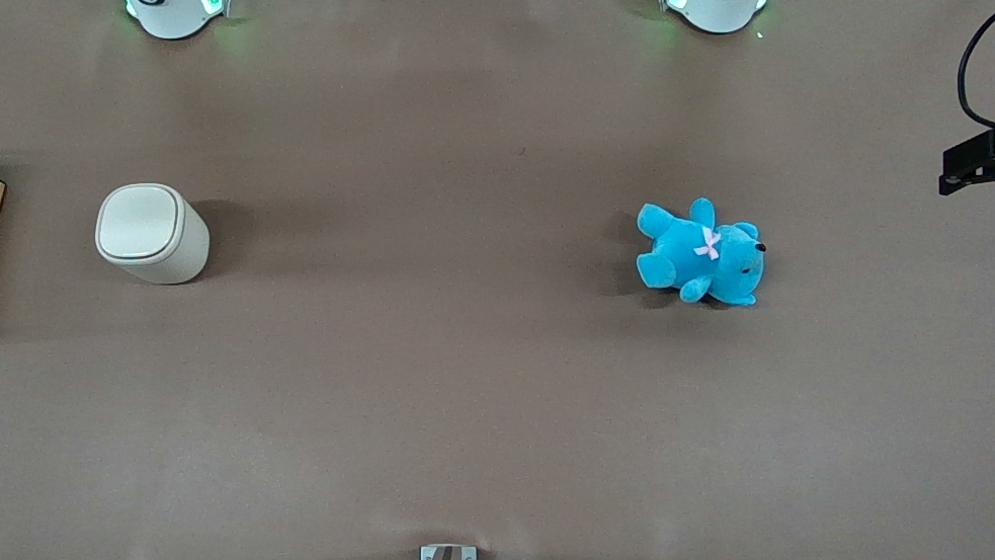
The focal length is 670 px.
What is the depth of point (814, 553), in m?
0.957
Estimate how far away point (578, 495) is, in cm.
99.0
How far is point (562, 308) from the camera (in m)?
1.096
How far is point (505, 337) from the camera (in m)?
1.075
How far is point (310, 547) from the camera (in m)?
0.972
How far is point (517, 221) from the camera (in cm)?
115.0
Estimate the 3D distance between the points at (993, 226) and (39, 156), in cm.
166.4
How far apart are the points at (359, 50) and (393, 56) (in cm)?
6.9
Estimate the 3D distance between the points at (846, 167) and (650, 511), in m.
0.690
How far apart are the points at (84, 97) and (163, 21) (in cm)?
20.6
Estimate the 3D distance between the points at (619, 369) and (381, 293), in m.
0.403
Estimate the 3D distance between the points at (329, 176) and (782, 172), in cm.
79.9
